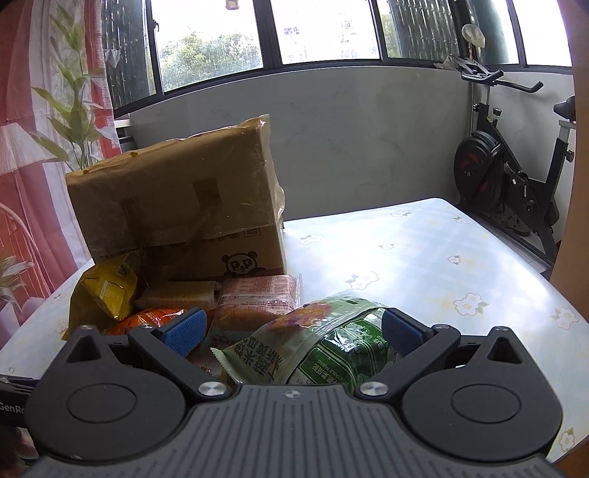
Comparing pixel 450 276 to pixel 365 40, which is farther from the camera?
pixel 365 40

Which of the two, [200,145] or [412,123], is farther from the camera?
[412,123]

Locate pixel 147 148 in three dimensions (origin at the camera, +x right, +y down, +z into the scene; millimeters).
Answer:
(-168, -110, 272)

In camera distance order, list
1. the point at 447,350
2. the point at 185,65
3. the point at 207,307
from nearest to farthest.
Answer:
the point at 447,350 < the point at 207,307 < the point at 185,65

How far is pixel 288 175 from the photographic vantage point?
160.3 centimetres

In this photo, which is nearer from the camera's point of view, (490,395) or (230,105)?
(490,395)

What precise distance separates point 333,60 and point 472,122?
103.7 centimetres

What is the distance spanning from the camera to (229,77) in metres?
1.41

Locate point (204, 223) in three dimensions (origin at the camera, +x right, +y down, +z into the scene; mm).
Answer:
(-106, -25, 315)

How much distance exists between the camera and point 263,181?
301 millimetres

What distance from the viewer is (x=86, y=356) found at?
0.07 metres

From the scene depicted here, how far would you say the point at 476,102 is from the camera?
137.4cm

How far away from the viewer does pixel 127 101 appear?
4.581ft

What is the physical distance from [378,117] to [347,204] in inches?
23.40

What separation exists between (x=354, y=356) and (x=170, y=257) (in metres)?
0.27

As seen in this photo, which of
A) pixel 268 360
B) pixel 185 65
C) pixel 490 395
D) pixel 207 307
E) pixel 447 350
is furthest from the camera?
pixel 185 65

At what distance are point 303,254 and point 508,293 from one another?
0.32 metres

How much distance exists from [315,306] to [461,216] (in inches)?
16.98

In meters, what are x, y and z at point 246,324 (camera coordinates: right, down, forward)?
(-0.047, 0.082, 0.267)

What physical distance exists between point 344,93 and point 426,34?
0.94 metres

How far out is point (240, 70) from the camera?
4.639 feet

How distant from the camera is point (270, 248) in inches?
13.37

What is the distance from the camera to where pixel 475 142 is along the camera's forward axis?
124.9cm
